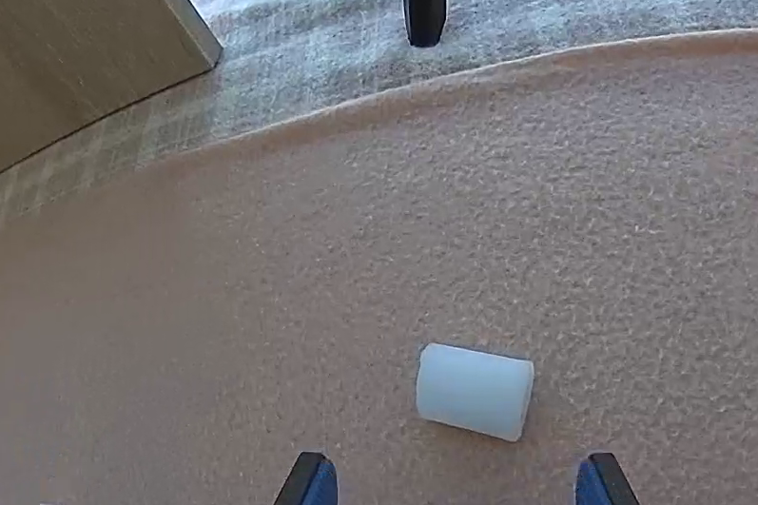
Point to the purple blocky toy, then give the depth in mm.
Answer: There isn't a purple blocky toy in this view.
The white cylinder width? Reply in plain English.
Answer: The white cylinder is approximately 22 millimeters in width.
